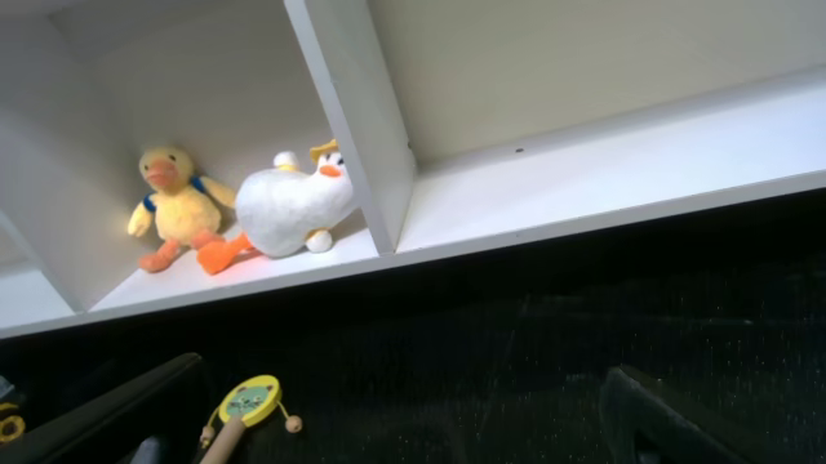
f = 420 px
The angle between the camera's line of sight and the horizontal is 26°.
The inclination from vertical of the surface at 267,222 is 5°.
